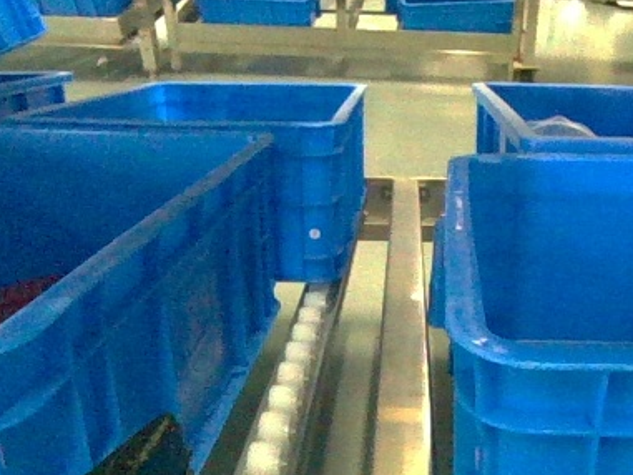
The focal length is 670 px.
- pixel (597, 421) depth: 209 mm
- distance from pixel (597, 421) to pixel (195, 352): 279 mm
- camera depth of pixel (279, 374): 547 mm
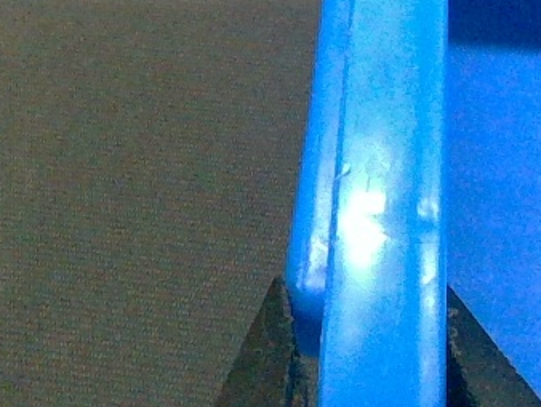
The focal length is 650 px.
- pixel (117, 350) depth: 253 mm
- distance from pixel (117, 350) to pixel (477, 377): 199 mm
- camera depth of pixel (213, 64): 310 mm
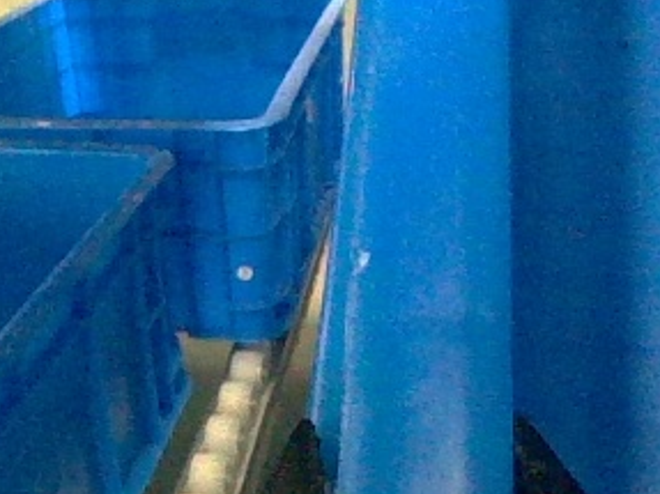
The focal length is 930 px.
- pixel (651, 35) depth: 292 mm
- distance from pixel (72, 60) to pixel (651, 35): 824 mm
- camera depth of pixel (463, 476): 80 mm
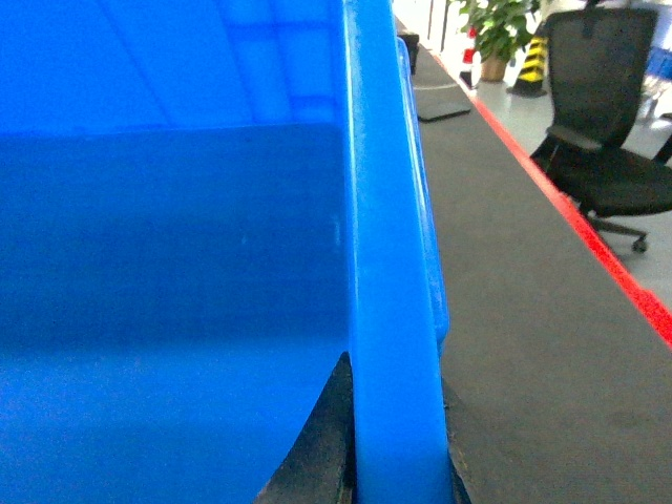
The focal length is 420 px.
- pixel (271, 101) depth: 276 mm
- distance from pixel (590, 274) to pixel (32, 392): 638 mm
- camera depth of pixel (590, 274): 596 mm
